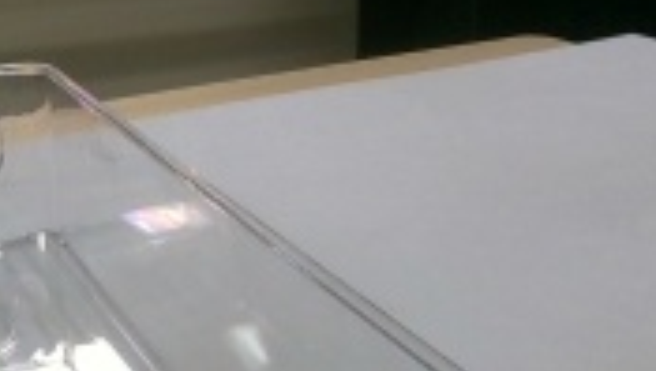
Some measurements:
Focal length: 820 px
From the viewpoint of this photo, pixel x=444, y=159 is 44.5 centimeters away.
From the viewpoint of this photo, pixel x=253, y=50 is 198.4 centimeters away.
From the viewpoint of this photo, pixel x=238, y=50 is 195.6 centimeters away.
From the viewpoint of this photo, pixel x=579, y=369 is 27.5 centimeters away.
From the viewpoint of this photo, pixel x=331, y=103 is 52.6 centimeters away.
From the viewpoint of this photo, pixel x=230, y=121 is 48.0 centimeters away.
